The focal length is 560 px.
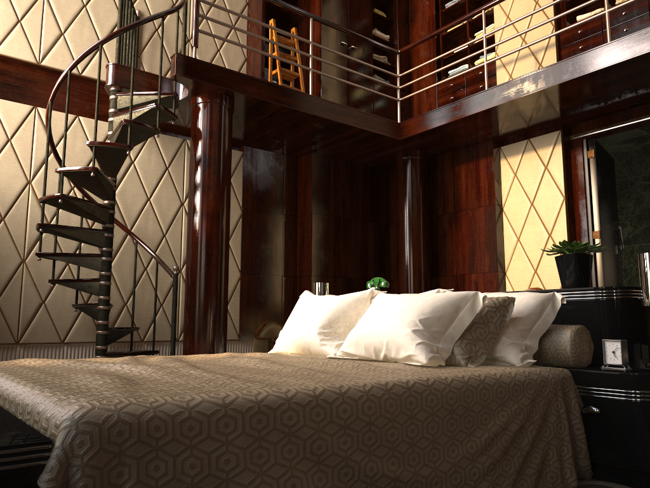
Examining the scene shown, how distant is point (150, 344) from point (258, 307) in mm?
1060

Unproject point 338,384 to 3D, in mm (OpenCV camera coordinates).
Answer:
(32, 328, 1314)

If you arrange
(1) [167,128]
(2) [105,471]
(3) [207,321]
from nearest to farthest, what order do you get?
(2) [105,471], (3) [207,321], (1) [167,128]

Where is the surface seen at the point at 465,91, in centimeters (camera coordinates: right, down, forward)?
(141, -153, 566)

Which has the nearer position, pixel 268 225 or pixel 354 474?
pixel 354 474

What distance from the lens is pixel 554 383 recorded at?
181 centimetres

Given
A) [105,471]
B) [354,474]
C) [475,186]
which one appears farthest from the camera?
[475,186]

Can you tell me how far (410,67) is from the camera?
6.29 metres

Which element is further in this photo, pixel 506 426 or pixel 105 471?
pixel 506 426

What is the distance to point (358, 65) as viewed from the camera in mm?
5828

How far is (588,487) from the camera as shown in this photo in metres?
1.79

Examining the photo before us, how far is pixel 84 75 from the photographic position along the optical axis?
14.8 ft

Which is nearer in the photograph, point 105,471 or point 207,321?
point 105,471

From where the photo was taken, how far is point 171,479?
1.01 metres

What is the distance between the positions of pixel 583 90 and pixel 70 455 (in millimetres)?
4182

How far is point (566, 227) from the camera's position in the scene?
4.63 m

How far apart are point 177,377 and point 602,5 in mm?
5117

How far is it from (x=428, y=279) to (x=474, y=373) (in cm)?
380

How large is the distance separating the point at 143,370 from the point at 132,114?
2.79m

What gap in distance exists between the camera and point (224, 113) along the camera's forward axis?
417 centimetres

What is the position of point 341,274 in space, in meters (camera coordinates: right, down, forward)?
(0.17, 0.31, 5.62)

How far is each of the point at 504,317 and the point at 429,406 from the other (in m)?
0.70

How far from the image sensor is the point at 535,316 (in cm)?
206
